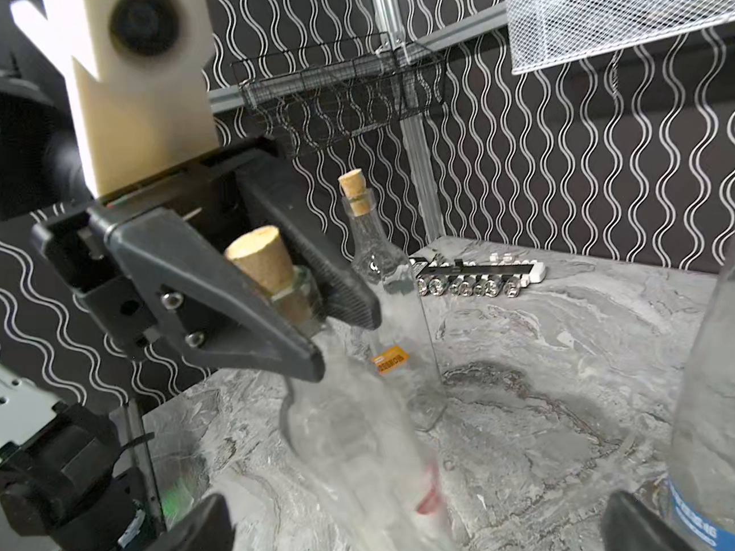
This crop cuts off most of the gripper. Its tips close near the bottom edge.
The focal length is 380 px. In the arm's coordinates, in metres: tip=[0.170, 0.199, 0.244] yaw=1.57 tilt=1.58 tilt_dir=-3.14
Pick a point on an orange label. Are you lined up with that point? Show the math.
Orange label: at (394, 356)
Where the gripper would land if lowered straight down: below the image
Error right in the image ≈ -0.063 m
Error up in the image ≈ 0.268 m
Image right, in the arm's axes = (cos(yaw), sin(yaw)) = (cos(1.57), sin(1.57)) = (0.001, 1.000)
Image up, in the arm's axes = (-sin(yaw), cos(yaw)) = (-1.000, 0.001)
Move = error right * image right + error up * image up = -0.063 * (0.001, 1.000) + 0.268 * (-1.000, 0.001) = (-0.268, -0.063) m
Goal = tip + move = (0.170, 0.199) + (-0.268, -0.063) = (-0.098, 0.136) m
Distance to move = sqrt((-0.268)^2 + (-0.063)^2) = 0.275 m
Lined up (within 0.02 m)? 0.275 >= 0.02, so no
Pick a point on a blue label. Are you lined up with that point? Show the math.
Blue label: at (729, 544)
Where the gripper would land if lowered straight down: below the image
Error right in the image ≈ 0.135 m
Error up in the image ≈ 0.072 m
Image right, in the arm's axes = (cos(yaw), sin(yaw)) = (cos(1.57), sin(1.57)) = (0.001, 1.000)
Image up, in the arm's axes = (-sin(yaw), cos(yaw)) = (-1.000, 0.001)
Move = error right * image right + error up * image up = 0.135 * (0.001, 1.000) + 0.072 * (-1.000, 0.001) = (-0.072, 0.135) m
Goal = tip + move = (0.170, 0.199) + (-0.072, 0.135) = (0.098, 0.334) m
Distance to move = sqrt((-0.072)^2 + 0.135^2) = 0.153 m
Lined up (within 0.02 m)? 0.153 >= 0.02, so no
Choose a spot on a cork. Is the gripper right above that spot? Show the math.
Cork: at (352, 181)
Where the gripper would land if lowered straight down: below the image
Error right in the image ≈ -0.057 m
Error up in the image ≈ 0.284 m
Image right, in the arm's axes = (cos(yaw), sin(yaw)) = (cos(1.57), sin(1.57)) = (0.001, 1.000)
Image up, in the arm's axes = (-sin(yaw), cos(yaw)) = (-1.000, 0.001)
Move = error right * image right + error up * image up = -0.057 * (0.001, 1.000) + 0.284 * (-1.000, 0.001) = (-0.284, -0.057) m
Goal = tip + move = (0.170, 0.199) + (-0.284, -0.057) = (-0.114, 0.142) m
Distance to move = sqrt((-0.284)^2 + (-0.057)^2) = 0.290 m
Lined up (within 0.02 m)? 0.290 >= 0.02, so no
